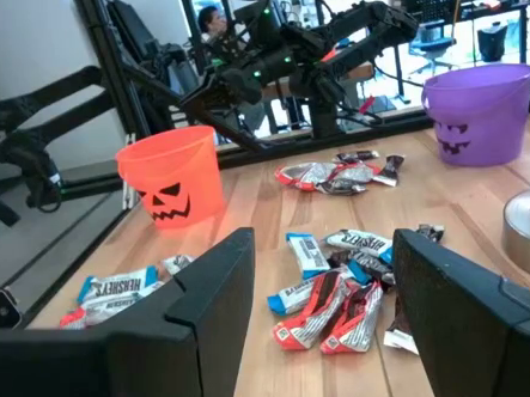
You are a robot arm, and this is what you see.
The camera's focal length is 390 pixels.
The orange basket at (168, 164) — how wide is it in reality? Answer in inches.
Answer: 4.8
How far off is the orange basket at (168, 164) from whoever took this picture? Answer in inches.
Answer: 20.4
